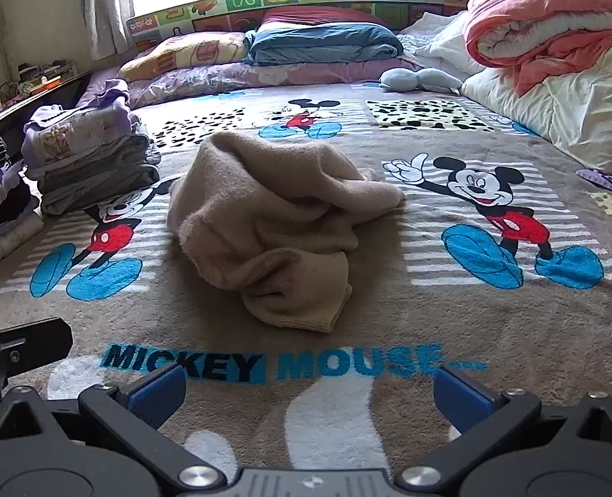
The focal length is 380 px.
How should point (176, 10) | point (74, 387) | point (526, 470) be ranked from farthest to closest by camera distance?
point (176, 10) → point (74, 387) → point (526, 470)

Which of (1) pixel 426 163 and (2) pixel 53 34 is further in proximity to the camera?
(2) pixel 53 34

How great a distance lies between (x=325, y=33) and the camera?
1.240m

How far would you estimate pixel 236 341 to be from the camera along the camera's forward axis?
344mm

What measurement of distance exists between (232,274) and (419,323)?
0.590 ft

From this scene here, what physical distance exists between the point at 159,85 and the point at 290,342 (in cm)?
134.6

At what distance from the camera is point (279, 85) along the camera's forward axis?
1.265 meters

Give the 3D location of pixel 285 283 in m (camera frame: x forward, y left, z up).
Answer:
(0.348, 0.018, -0.032)

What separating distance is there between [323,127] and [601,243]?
600mm

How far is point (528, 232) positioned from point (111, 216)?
2.083ft

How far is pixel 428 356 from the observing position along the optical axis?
0.308m

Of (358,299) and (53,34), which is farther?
(53,34)

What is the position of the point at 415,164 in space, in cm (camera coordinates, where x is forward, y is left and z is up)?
(61.8, -18.5, 14.5)

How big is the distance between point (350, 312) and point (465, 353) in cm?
11.7

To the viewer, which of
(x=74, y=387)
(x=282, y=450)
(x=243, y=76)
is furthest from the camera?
(x=243, y=76)

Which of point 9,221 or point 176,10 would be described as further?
point 176,10

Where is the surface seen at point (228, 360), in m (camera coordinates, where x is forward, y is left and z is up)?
(0.326, 0.070, -0.100)

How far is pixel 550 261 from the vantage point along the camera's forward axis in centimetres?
39.0

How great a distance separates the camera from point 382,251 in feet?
1.425

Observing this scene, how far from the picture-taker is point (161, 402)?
0.107 meters

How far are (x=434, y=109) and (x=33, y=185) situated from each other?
0.953 m

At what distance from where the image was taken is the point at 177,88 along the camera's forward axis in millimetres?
1297

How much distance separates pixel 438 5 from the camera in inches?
56.89
